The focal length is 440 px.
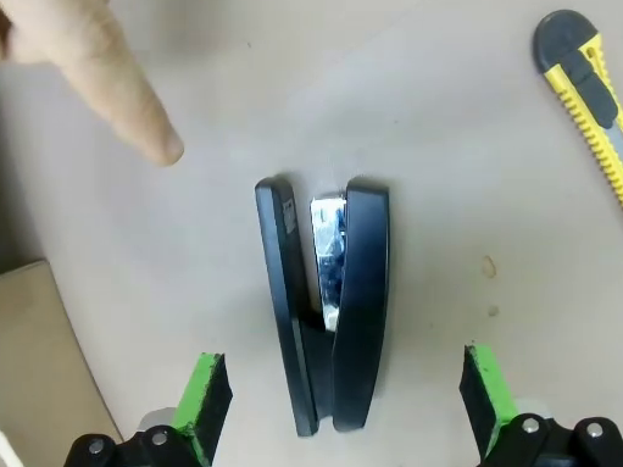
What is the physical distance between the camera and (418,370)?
0.210m

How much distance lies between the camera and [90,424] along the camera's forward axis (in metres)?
0.235

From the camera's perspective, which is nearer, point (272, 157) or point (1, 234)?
point (272, 157)

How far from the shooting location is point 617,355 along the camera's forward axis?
7.47 inches

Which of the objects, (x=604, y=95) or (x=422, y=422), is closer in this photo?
(x=604, y=95)

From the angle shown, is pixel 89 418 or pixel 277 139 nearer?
pixel 277 139

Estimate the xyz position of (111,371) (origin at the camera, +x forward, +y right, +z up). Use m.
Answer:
(0.246, -0.125, -0.085)

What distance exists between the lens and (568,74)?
16.2 centimetres

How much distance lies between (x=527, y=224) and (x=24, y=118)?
0.285 meters

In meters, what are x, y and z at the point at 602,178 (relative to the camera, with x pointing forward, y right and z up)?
(0.177, 0.138, 0.026)

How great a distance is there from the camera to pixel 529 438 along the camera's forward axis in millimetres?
86

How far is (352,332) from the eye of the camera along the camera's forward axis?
18.3 cm

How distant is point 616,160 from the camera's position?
16.7 centimetres

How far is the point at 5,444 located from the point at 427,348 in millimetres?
225

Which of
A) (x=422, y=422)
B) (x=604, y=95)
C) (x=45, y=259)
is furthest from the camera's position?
(x=45, y=259)

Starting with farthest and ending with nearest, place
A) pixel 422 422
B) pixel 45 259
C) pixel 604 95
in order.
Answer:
1. pixel 45 259
2. pixel 422 422
3. pixel 604 95

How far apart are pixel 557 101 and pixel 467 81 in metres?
0.044

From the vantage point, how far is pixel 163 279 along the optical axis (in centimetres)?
22.6

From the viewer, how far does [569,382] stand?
0.647 feet

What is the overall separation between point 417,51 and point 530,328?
143 millimetres

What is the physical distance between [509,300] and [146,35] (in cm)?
22.4

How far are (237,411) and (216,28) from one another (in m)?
0.203

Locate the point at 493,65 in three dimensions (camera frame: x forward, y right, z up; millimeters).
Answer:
(177, 81, 76)
